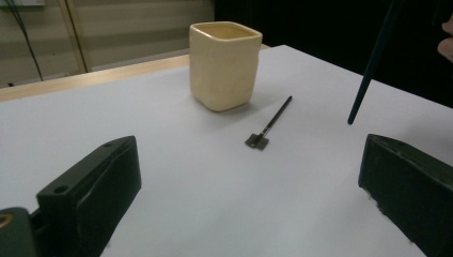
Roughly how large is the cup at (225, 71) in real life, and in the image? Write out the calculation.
Physical size: about 13.7 cm
Edges: (225, 21), (225, 109)
Apparent size = 109 - 21 = 88 px
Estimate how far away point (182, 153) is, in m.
0.274
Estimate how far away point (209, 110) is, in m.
0.354
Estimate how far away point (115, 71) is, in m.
0.476
